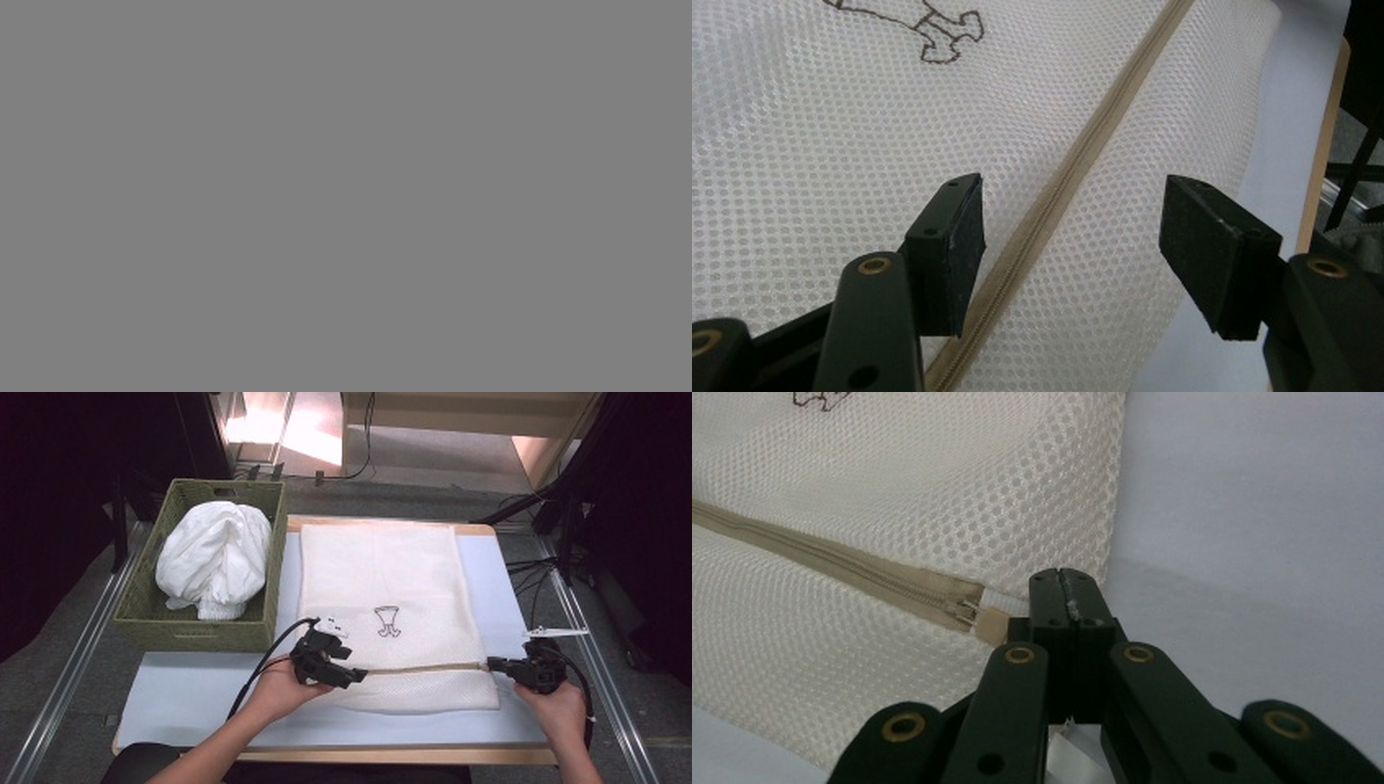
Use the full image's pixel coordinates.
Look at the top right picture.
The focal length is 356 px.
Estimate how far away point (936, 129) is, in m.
0.161
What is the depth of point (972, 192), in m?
0.093
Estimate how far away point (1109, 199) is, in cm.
15.8
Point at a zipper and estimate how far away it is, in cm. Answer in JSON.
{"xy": [1076, 184], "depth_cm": 16.2}
